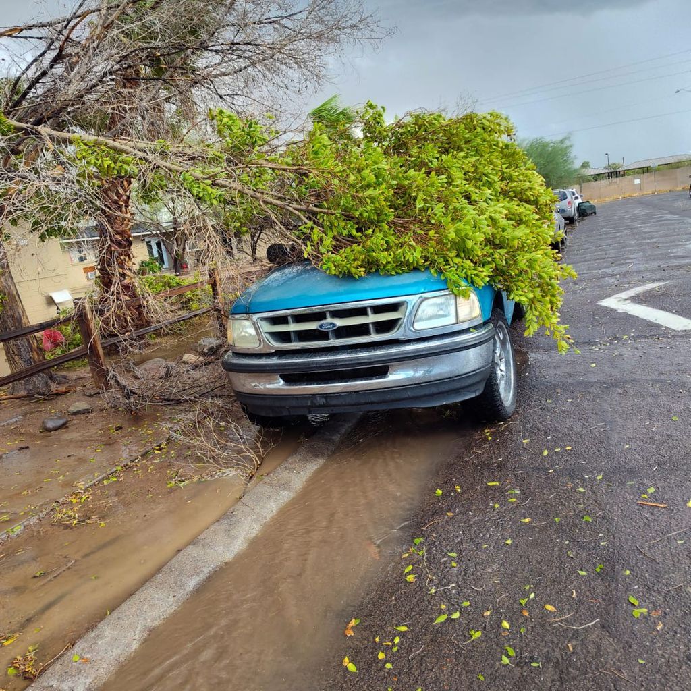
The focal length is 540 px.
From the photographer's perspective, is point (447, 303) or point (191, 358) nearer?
point (447, 303)

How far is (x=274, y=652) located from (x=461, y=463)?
5.88ft

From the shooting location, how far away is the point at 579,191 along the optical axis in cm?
6228

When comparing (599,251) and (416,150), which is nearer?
(416,150)

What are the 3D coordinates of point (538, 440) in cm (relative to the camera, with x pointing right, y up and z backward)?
(133, -66, -376)

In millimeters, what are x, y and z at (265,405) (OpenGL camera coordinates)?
(-582, -435, -3957)

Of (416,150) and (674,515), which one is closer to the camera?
(674,515)

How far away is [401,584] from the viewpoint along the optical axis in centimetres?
257

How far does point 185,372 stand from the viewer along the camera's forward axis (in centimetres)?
624

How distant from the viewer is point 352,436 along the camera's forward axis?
4.46m

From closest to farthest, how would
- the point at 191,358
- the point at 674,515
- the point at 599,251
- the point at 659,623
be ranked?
1. the point at 659,623
2. the point at 674,515
3. the point at 191,358
4. the point at 599,251

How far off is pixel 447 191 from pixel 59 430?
178 inches

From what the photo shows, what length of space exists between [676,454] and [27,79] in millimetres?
7495

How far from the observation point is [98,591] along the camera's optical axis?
2924 millimetres

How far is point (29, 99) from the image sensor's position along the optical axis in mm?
6301

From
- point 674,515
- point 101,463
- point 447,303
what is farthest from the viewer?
point 101,463

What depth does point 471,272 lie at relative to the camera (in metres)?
3.65

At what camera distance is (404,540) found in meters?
2.91

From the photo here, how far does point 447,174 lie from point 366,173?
0.85 m

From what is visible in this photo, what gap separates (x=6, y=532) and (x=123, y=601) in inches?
51.0

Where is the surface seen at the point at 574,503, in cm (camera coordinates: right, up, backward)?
(124, -86, -295)

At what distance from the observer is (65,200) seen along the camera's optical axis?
176 inches

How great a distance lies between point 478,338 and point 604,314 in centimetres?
398
